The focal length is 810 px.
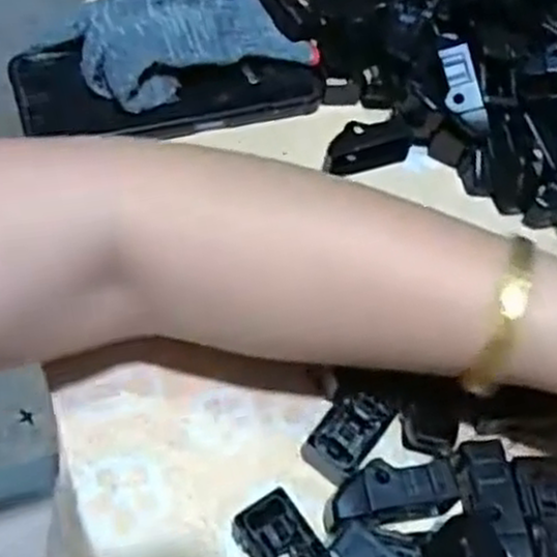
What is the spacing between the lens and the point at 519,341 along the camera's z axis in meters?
0.272

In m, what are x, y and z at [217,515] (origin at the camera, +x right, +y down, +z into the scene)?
(-0.023, 0.088, 0.319)

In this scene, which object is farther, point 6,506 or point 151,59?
point 6,506

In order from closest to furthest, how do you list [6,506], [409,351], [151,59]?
[409,351], [151,59], [6,506]

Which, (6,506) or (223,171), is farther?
(6,506)

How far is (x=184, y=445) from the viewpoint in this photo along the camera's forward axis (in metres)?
0.332

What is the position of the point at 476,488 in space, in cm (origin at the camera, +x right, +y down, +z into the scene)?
(7.4, 7.7, 31.8)

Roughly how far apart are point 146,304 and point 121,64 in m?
0.181

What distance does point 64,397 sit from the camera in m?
0.341

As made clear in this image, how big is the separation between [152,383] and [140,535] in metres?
0.062

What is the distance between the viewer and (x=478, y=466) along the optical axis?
32.2 cm

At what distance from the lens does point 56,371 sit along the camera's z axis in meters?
0.345

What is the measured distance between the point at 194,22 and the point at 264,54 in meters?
0.048

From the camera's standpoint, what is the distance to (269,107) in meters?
0.443

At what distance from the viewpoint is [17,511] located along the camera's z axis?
22.74 inches

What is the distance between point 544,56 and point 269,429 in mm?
243

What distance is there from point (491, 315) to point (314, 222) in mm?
67

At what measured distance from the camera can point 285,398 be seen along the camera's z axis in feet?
1.143

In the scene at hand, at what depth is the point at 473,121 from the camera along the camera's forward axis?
0.411 m

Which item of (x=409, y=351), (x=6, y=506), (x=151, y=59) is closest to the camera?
(x=409, y=351)

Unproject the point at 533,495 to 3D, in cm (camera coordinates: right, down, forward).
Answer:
(9.6, 8.1, 32.0)

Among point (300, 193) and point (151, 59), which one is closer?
point (300, 193)

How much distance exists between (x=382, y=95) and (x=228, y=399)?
203 mm
